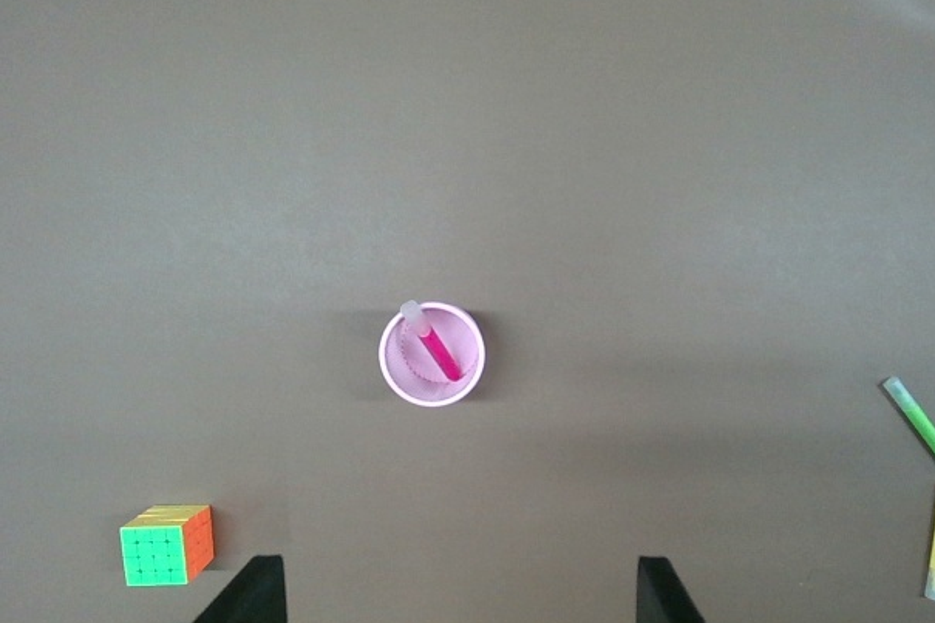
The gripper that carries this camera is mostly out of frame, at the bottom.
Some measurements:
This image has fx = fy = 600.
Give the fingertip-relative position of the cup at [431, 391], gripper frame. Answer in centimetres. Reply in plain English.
5.3 cm to the left, 0.4 cm up and 40.0 cm forward, gripper frame.

